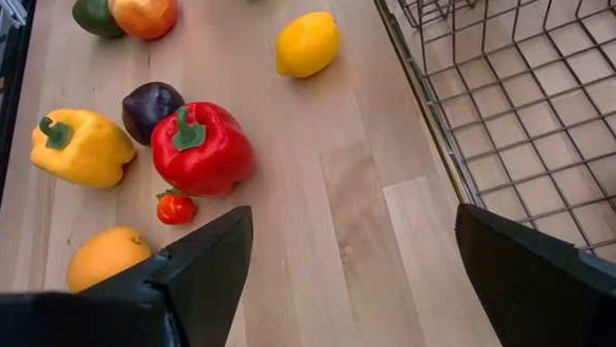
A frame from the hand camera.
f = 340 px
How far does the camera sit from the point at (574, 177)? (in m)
0.247 m.
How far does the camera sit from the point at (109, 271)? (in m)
0.300 m.
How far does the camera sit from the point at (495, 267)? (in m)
0.084 m.
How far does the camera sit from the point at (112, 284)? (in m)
0.063 m.
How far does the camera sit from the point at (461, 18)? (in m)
0.316 m.
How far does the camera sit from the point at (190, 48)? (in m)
0.425 m.
